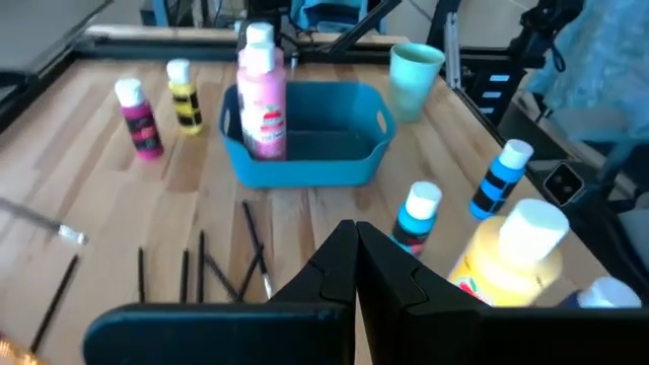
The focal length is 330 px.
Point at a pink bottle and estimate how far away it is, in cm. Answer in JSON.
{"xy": [262, 75], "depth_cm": 32.0}
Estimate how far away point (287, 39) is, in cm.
68.1
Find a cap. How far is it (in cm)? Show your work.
Location: (424, 196)
Edge pixels: (415, 218), (430, 183)
Span in the image = sqrt((430 - 415)^2 + (218 - 183)^2) = 38 px
True span ≈ 3.3 cm
Depth = focal length * true span / span in the image = 330 * 3.3 / 38 = 28.7 cm
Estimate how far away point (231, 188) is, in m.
0.404
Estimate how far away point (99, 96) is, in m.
0.530
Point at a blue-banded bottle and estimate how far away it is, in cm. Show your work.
Location: (505, 171)
Edge pixels: (475, 216), (525, 142)
Span in the image = sqrt((525 - 475)^2 + (216 - 142)^2) = 89 px
True span ≈ 10.4 cm
Depth = focal length * true span / span in the image = 330 * 10.4 / 89 = 38.6 cm
